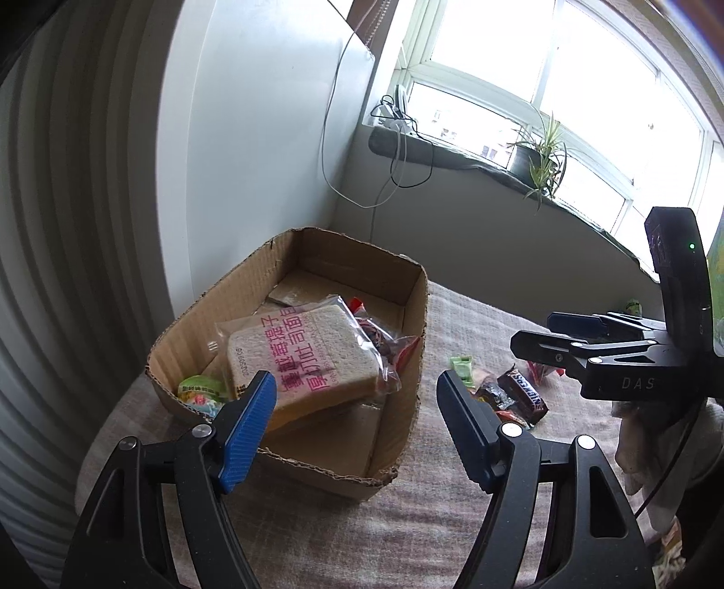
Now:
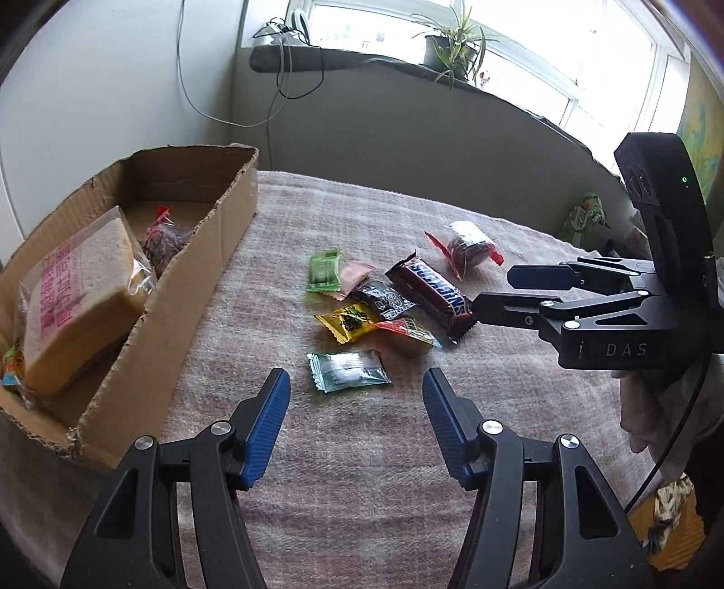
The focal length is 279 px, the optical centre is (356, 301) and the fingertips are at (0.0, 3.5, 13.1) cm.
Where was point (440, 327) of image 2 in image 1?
[525, 417]
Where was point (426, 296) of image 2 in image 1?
[520, 396]
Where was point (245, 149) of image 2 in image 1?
[413, 264]
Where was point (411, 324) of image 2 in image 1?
[514, 413]
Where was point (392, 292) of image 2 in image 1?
[503, 392]
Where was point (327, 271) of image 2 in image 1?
[466, 372]
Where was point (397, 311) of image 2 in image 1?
[506, 405]
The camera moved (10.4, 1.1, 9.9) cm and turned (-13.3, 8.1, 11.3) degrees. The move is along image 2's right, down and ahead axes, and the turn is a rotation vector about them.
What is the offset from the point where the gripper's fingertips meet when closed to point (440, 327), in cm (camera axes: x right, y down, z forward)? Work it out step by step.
Same point in image 1: (525, 417)
Lens distortion: too large to triangulate
Depth ≈ 19.9 cm
Right of the camera = (x − centre x) × depth ÷ focal length = (440 − 356) × 19.9 ÷ 279 = 6.0 cm
Down from the camera = (y − centre y) × depth ÷ focal length = (327 − 301) × 19.9 ÷ 279 = 1.9 cm
Offset = (right, down, depth) − fingertips = (6.0, 1.9, 19.9) − (0.0, 3.5, 13.1) = (6.0, -1.6, 6.8) cm
Between the fingers? no
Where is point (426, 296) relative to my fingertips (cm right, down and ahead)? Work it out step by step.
Same point in image 1: (520, 396)
Lens distortion: too large to triangulate
Depth ≈ 19.9 cm
Right of the camera = (x − centre x) × depth ÷ focal length = (426 − 356) × 19.9 ÷ 279 = 5.0 cm
Down from the camera = (y − centre y) × depth ÷ focal length = (296 − 301) × 19.9 ÷ 279 = -0.4 cm
Offset = (right, down, depth) − fingertips = (5.0, -0.4, 19.9) − (0.0, 3.5, 13.1) = (5.0, -3.9, 6.8) cm
Between the fingers? no
